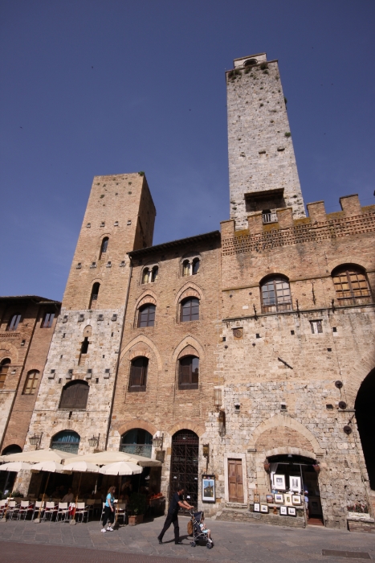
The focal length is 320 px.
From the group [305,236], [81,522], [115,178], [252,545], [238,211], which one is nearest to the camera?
[252,545]

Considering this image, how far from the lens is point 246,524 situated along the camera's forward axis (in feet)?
34.8

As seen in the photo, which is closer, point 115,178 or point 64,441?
point 64,441

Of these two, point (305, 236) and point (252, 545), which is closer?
point (252, 545)

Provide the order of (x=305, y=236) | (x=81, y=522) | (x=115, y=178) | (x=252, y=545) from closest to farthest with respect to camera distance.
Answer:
1. (x=252, y=545)
2. (x=81, y=522)
3. (x=305, y=236)
4. (x=115, y=178)

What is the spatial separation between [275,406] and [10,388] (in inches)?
555

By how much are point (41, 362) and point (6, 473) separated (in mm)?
5458

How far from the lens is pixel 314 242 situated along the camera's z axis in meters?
15.0

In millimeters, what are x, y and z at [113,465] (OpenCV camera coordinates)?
(-2532, 6289, 10984)

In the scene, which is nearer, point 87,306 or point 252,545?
point 252,545

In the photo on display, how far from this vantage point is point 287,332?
1348 centimetres

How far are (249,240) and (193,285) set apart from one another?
3713mm

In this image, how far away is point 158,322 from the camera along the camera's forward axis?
1661 centimetres

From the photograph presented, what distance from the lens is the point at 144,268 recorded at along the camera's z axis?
18.9m

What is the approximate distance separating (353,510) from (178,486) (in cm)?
641

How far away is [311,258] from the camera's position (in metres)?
14.6

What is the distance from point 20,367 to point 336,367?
1624 centimetres

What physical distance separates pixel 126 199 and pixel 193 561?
19.7 meters

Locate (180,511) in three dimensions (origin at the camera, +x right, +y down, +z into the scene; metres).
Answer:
(-0.29, 9.26, 12.91)

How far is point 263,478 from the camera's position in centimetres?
1163

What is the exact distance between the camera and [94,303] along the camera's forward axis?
1875 centimetres

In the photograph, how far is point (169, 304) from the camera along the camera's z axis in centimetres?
1686

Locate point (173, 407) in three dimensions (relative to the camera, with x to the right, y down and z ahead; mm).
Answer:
(-610, 5618, 14328)
